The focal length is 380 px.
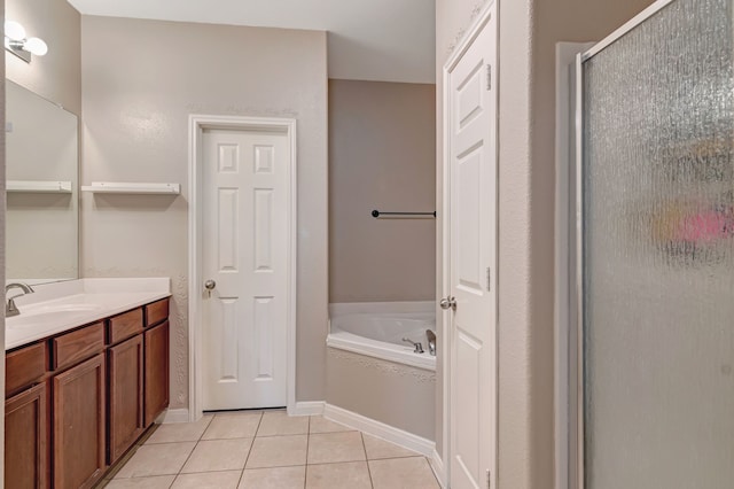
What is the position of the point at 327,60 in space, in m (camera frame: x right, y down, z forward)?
(-0.31, -1.43, 2.95)

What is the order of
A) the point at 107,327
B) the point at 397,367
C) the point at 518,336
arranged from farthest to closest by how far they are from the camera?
the point at 397,367
the point at 107,327
the point at 518,336

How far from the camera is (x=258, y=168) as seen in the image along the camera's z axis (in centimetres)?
276

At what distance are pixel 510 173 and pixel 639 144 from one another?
1.19 ft

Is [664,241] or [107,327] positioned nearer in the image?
[664,241]

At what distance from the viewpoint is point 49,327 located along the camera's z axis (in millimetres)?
1467

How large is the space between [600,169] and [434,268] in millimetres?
2521

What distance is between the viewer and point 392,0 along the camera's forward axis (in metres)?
2.37

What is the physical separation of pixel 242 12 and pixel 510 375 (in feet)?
8.70

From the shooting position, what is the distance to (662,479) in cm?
84

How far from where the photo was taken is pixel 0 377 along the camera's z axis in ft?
2.93

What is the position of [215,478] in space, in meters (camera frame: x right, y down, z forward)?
(-0.78, 1.20, 1.95)

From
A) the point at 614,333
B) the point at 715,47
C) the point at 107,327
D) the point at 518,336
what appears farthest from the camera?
the point at 107,327

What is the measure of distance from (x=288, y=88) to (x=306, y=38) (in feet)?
1.26

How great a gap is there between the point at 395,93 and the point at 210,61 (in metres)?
1.58

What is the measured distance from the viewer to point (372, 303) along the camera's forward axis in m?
3.42

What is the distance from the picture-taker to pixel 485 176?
140 centimetres

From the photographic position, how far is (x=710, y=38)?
729 mm

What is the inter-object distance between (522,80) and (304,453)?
7.04ft

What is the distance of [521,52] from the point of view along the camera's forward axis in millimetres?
1126

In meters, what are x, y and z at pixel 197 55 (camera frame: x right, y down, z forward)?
(-1.16, -1.30, 2.62)

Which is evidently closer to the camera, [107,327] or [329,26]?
[107,327]
